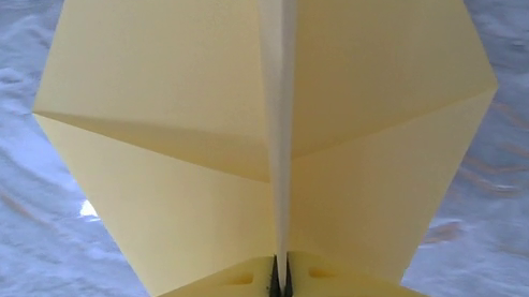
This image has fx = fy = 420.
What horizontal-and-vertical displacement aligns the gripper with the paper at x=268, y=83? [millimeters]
left by 3 mm; up by 35 mm
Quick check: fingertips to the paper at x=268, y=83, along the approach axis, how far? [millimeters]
around 27 mm
